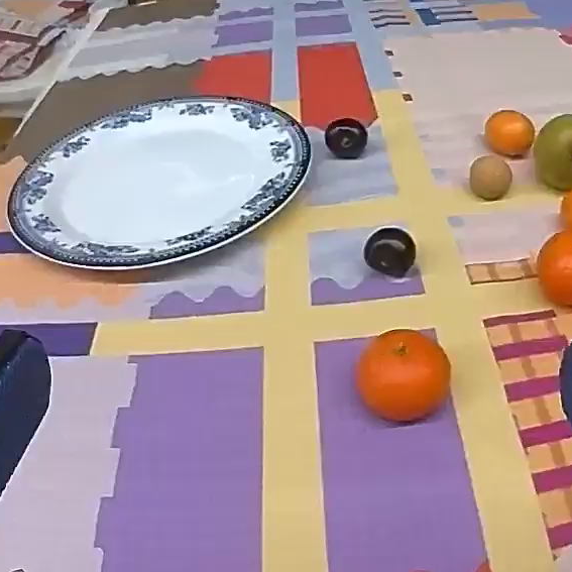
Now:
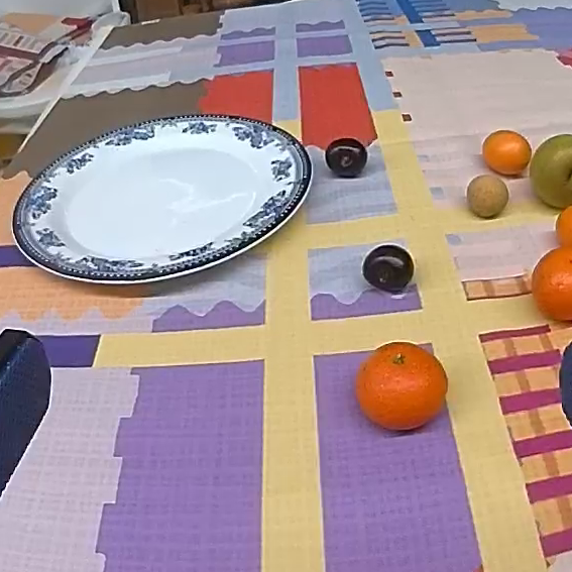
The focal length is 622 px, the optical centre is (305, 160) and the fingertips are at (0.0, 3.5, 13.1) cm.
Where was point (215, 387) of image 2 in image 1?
[214, 375]
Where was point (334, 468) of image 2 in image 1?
[335, 458]
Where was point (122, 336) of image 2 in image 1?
[119, 323]
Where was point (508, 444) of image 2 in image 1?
[514, 433]
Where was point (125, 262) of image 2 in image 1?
[122, 248]
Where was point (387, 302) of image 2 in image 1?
[389, 286]
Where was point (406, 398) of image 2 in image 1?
[409, 386]
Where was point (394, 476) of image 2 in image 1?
[397, 466]
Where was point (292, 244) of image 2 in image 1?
[291, 227]
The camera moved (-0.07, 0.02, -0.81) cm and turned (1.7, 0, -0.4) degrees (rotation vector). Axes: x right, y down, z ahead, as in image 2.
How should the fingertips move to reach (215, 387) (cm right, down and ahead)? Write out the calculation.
Same point in image 1: (214, 375)
Lens distortion: too large to triangulate
Depth by eye ≈ 29.5 cm
Right of the camera ≈ -4.5 cm
Down from the camera ≈ 11.4 cm
From the fingertips = (right, down, depth) − fingertips = (-4.5, 11.4, 29.5) − (0.0, 3.5, 13.1) = (-4.5, 7.9, 16.4) cm
If I closed now, would that point be between the fingertips? no
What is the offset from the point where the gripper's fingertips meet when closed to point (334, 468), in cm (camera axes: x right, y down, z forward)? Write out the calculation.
Same point in image 1: (335, 458)
Lens distortion: too large to triangulate
Depth by eye ≈ 24.8 cm
Right of the camera ≈ 1.3 cm
Down from the camera ≈ 13.5 cm
From the fingertips = (right, down, depth) − fingertips = (1.3, 13.5, 24.8) − (0.0, 3.5, 13.1) = (1.3, 10.0, 11.7) cm
If I closed now, would that point be between the fingertips? no
